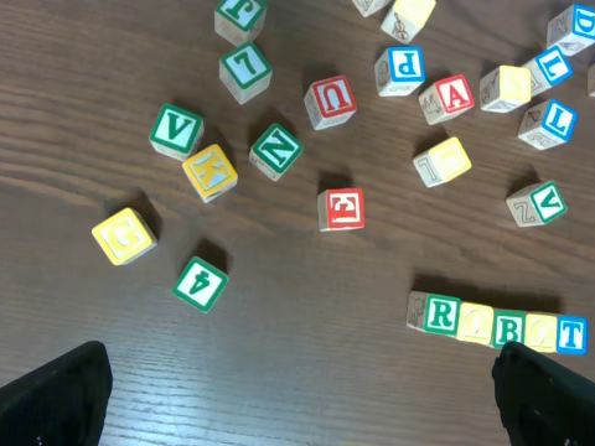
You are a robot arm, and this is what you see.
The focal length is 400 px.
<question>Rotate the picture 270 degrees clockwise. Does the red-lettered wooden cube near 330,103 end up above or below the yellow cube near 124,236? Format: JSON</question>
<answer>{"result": "above"}</answer>
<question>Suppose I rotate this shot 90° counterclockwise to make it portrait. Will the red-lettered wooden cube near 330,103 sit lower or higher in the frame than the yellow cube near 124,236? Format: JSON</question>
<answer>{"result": "higher"}</answer>
